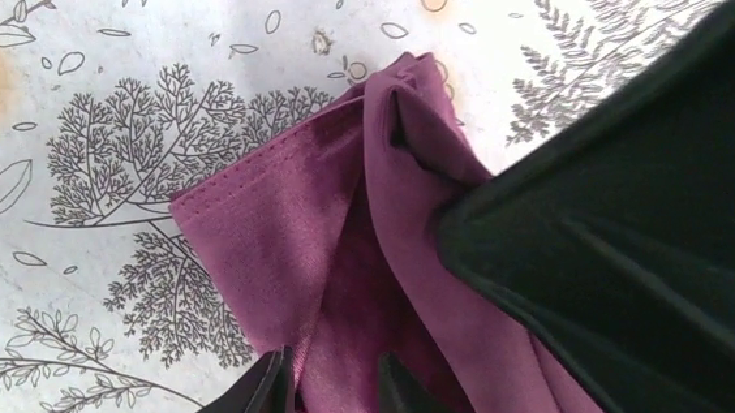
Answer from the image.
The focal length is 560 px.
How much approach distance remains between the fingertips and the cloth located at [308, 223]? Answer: about 31 mm
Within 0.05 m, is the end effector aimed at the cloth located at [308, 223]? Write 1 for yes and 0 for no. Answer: 1
